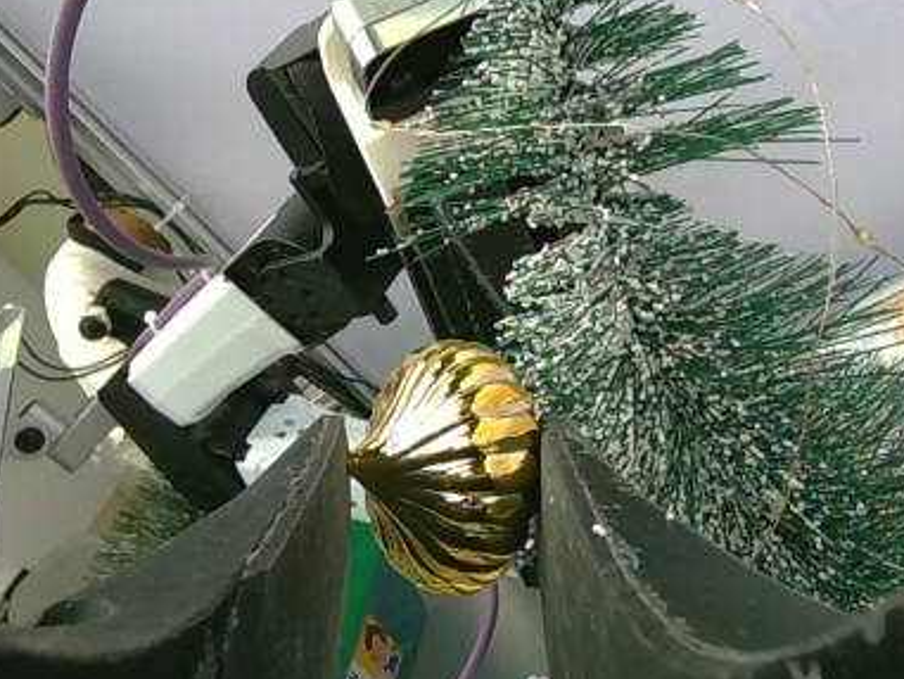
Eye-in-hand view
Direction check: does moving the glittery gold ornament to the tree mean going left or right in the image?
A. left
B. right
B
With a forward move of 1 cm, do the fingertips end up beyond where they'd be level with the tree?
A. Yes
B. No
B
